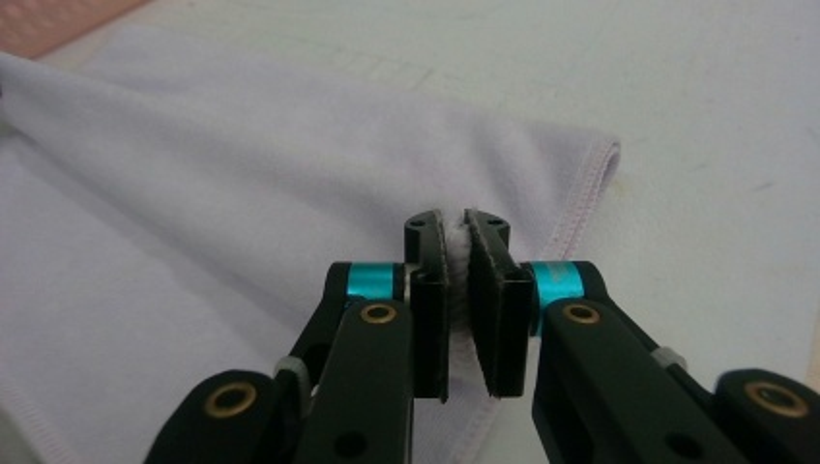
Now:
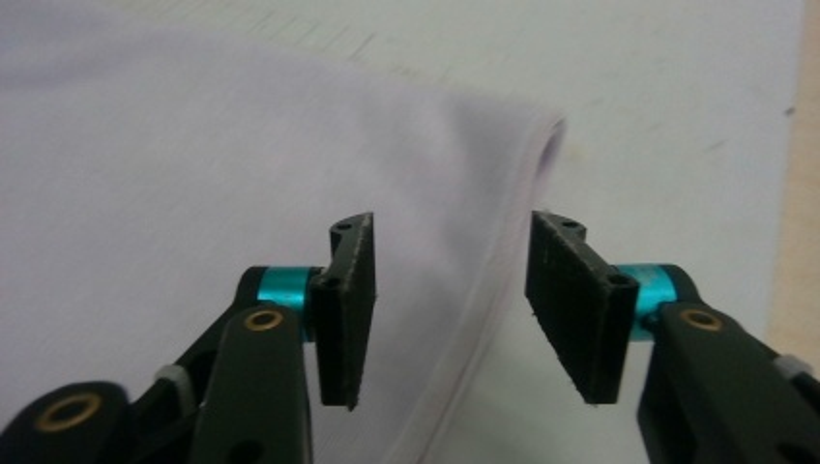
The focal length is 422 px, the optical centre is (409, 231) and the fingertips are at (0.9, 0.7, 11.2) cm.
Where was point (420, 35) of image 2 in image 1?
[477, 70]
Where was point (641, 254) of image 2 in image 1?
[679, 289]
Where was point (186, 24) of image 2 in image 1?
[266, 53]
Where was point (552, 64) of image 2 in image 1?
[603, 99]
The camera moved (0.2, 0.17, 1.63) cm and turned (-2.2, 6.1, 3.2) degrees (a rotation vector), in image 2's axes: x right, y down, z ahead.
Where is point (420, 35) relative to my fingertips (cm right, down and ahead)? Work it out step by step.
Match in image 1: (477, 70)
Lens distortion: small
Corrected for the turn = (477, 70) rotated by (2.2, -6.1, -3.2) degrees = (423, 51)
Shift in y = 51 - 35 = 16 px
Pixels from centre = 51 - 231 = -180 px
Depth = (focal length * move down - pixels from centre * move ahead) / shift = (422 * 0.17 - (-180) * 1.63) / 16 = (71.74 - (-293.4)) / 16 = 365.14 / 16 = 22.8 cm
Right of the camera = (x - centre x) * depth / focal length = (420 - 409) * 22.8 / 422 = 0.6 cm
Down from the camera = (y - centre y) * depth / focal length = (35 - 231) * 22.8 / 422 = -10.6 cm
Offset = (right, down, depth) - fingertips = (0.6, -10.6, 22.8) - (0.9, 0.7, 11.2) = (-0.3, -11.3, 11.6) cm
Between the fingers? no
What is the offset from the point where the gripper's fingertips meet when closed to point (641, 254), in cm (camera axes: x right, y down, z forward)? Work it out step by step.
Match in image 1: (679, 289)
Lens distortion: small
Corrected for the turn = (679, 289) rotated by (2.2, -6.1, -3.2) degrees = (621, 257)
Shift in x = 621 - 641 = -20 px
Pixels from centre = 621 - 409 = 212 px
Depth = (focal length * move right - pixels from centre * move ahead) / shift = (422 * 0.2 - 212 * 1.63) / (-20) = (84.4 - 345.56) / (-20) = -261.16 / (-20) = 13.1 cm
Right of the camera = (x - centre x) * depth / focal length = (641 - 409) * 13.1 / 422 = 7.2 cm
Down from the camera = (y - centre y) * depth / focal length = (254 - 231) * 13.1 / 422 = 0.7 cm
Offset = (right, down, depth) - fingertips = (7.2, 0.7, 13.1) - (0.9, 0.7, 11.2) = (6.3, 0.0, 1.9) cm
Between the fingers? no
